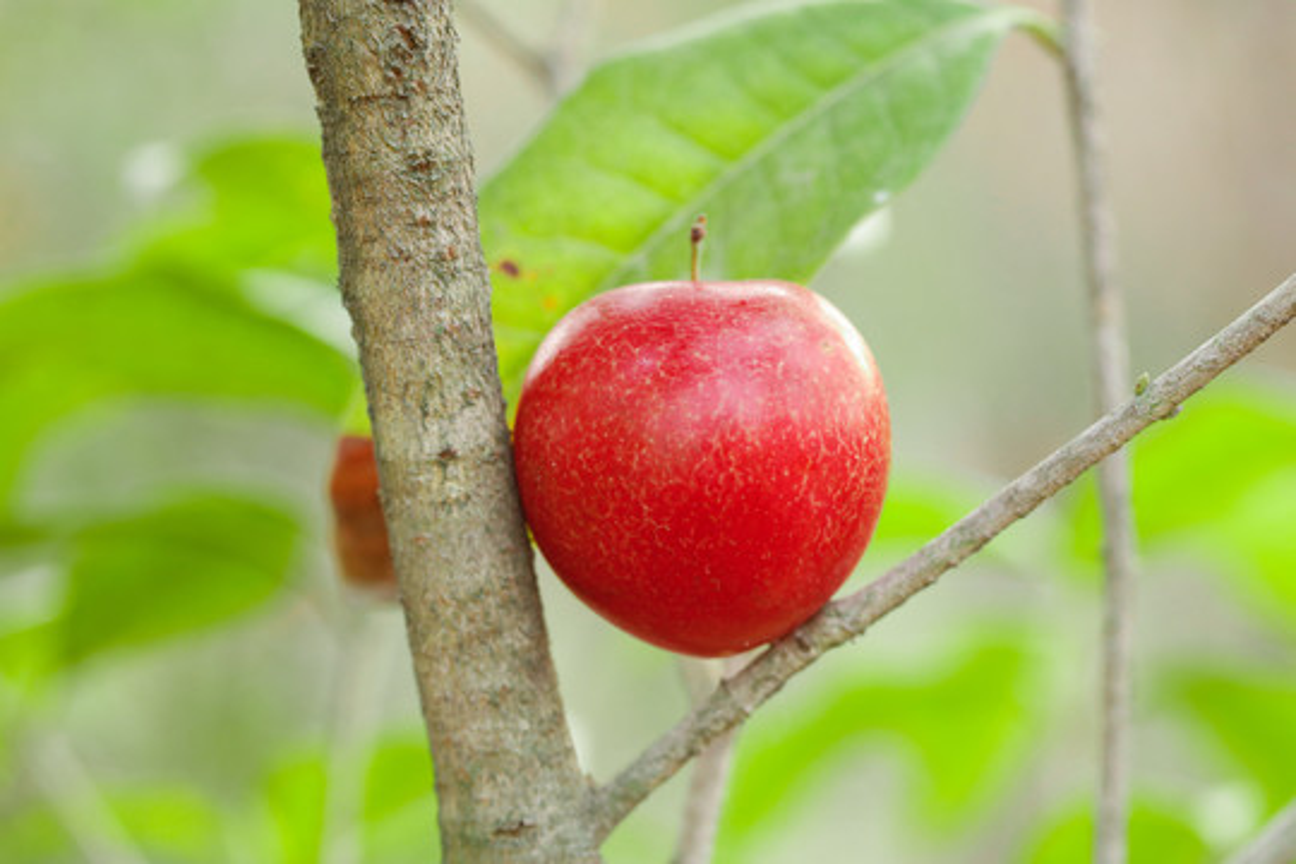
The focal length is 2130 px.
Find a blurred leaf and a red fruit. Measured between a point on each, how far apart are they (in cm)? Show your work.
Blurred leaf: at (903, 730), depth ≈ 58.6 cm
Red fruit: at (702, 459), depth ≈ 35.2 cm
Offset in the image plane ≈ 9.9 cm
Depth offset = 58.6 - 35.2 = 23.4 cm
Straight-line distance = √(offset in the image plane² + depth offset²) = √(9.9² + 23.4²) = 25.4 cm
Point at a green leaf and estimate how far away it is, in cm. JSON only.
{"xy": [171, 572], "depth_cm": 57.0}
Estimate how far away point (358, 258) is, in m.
0.35
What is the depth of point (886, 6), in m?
0.42
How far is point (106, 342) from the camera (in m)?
0.52
